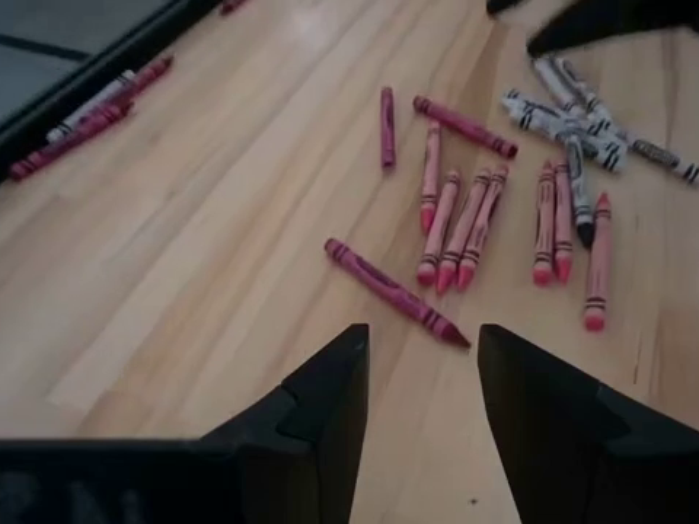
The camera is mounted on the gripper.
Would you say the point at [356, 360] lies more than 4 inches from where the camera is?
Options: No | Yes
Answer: No
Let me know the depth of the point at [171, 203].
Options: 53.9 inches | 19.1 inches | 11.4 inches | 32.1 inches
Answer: 11.4 inches
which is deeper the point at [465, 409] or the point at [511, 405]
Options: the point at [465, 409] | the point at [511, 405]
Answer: the point at [465, 409]
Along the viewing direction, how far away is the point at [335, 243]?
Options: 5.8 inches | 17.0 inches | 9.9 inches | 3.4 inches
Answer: 9.9 inches
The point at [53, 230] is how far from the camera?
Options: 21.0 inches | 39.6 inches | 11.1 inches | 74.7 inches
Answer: 11.1 inches
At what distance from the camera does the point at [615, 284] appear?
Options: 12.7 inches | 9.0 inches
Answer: 9.0 inches
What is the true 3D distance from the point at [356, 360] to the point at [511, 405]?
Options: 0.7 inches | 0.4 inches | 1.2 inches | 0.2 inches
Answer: 1.2 inches
